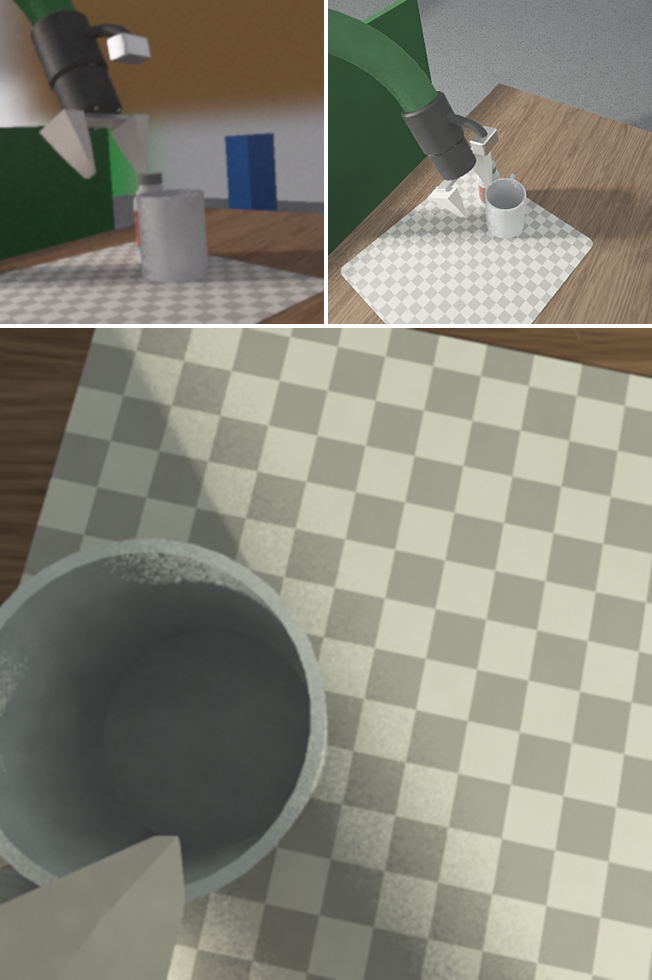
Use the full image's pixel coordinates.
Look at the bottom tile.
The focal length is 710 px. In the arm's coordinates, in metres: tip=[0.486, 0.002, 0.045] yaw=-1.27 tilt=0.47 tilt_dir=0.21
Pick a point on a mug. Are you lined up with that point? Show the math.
Mug: at (129, 718)
Where the gripper would land: (376, 818)
Error right in the picture ≈ -0.079 m
Error up in the picture ≈ 0.032 m
Picture right, in the arm's axes = (cos(yaw), sin(yaw)) = (cos(-1.27), sin(-1.27)) = (0.296, -0.955)
Picture up, in the arm's axes = (-sin(yaw), cos(yaw)) = (0.955, 0.296)
Move = error right * picture right + error up * picture up = -0.079 * (0.296, -0.955) + 0.032 * (0.955, 0.296) = (0.007, 0.085) m
Goal = tip + move = (0.486, 0.002) + (0.007, 0.085) = (0.493, 0.087) m
Distance to move = sqrt(0.007^2 + 0.085^2) = 0.085 m
Lined up (within 0.02 m)? 0.085 >= 0.02, so no
